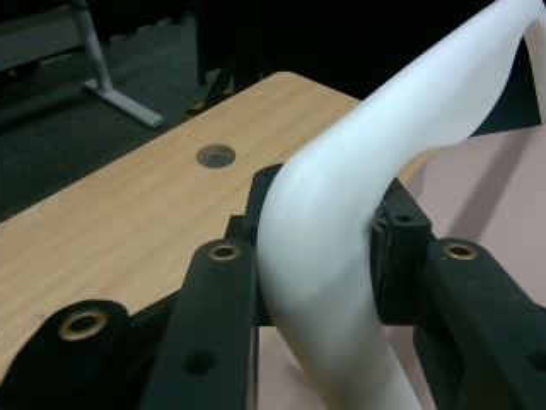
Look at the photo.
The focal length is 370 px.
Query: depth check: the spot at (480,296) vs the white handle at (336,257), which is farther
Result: white handle at (336,257)
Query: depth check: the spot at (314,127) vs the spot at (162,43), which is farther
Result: spot at (162,43)
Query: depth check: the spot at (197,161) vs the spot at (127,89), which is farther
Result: spot at (127,89)
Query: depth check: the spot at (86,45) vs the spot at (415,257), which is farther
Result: spot at (86,45)
